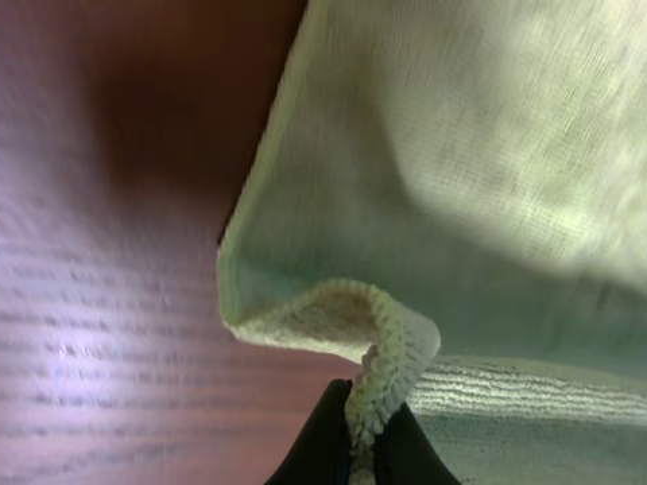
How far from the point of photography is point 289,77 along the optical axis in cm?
10.9

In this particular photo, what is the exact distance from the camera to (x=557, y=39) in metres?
0.131

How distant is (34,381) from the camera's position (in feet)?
0.377

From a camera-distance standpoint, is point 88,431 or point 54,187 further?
point 88,431

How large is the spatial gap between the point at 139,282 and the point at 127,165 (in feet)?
0.100

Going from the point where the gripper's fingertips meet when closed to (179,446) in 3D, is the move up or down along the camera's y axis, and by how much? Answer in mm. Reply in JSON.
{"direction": "down", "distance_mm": 31}

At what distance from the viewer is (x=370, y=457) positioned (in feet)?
0.203

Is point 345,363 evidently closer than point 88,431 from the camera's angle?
No

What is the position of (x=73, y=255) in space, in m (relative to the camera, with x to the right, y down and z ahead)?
(-0.059, 0.003, 0.106)

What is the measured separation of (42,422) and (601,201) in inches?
7.84

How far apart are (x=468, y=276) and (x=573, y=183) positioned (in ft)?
0.171

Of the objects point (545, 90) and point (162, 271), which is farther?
point (545, 90)

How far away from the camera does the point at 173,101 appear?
3.98 inches

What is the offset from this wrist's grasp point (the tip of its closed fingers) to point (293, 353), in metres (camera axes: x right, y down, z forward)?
(-0.015, 0.002, 0.048)

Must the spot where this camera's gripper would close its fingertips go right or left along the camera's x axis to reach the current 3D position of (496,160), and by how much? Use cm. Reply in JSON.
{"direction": "right", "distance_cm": 5.2}

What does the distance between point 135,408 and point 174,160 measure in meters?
0.074

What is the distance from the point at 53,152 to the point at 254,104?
4.5 cm

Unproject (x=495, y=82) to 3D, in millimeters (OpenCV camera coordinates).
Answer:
(53, -49, 130)

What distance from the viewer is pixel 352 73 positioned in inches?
4.47

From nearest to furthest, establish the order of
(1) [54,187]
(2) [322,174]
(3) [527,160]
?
1. (1) [54,187]
2. (2) [322,174]
3. (3) [527,160]

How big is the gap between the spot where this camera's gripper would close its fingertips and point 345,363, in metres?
0.059

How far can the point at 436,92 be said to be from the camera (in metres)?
0.124

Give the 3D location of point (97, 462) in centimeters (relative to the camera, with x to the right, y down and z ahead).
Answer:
(-6.6, 6.5, 13.2)

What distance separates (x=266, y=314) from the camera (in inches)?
5.04

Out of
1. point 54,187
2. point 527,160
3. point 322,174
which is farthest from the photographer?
point 527,160

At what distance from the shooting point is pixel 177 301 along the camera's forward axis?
12.1 cm

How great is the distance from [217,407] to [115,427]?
0.029m
